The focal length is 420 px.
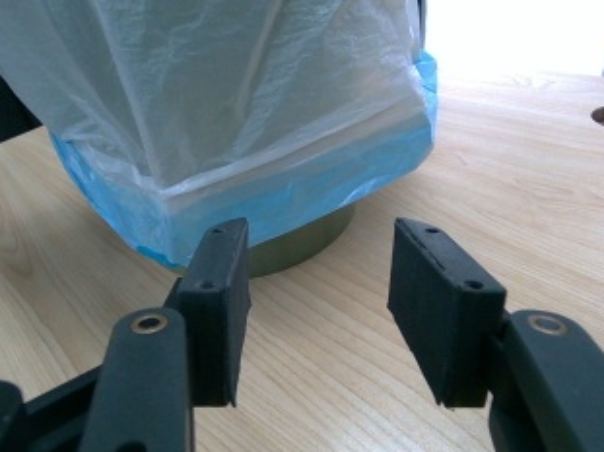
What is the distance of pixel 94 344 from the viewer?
236 millimetres

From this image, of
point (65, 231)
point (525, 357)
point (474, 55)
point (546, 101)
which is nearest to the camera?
point (525, 357)

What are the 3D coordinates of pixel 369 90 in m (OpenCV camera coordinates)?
(0.031, -0.062, 0.193)

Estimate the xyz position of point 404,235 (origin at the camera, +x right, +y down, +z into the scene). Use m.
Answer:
(0.023, 0.002, 0.096)

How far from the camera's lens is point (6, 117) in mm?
1086

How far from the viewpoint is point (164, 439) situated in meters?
0.05

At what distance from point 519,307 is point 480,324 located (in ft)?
0.56

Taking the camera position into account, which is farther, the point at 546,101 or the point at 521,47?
the point at 521,47

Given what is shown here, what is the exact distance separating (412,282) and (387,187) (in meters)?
0.24

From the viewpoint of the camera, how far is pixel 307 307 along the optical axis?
239 mm

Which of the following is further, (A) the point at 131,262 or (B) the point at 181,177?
(A) the point at 131,262

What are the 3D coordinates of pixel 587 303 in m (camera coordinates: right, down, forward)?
(0.144, 0.039, 0.217)

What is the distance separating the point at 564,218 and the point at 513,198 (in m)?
0.03

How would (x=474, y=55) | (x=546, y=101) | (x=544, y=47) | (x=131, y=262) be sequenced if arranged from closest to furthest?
(x=131, y=262) → (x=546, y=101) → (x=544, y=47) → (x=474, y=55)

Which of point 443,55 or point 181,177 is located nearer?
point 181,177

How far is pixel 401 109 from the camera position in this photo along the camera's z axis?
20.2cm

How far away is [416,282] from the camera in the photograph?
0.09m

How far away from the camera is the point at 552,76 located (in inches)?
17.42

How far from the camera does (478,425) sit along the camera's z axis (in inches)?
7.00

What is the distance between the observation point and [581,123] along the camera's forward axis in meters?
0.36

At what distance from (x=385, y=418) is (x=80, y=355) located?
0.17 meters

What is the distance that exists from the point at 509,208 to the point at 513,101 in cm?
17.6

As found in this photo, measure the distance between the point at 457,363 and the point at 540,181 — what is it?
272mm
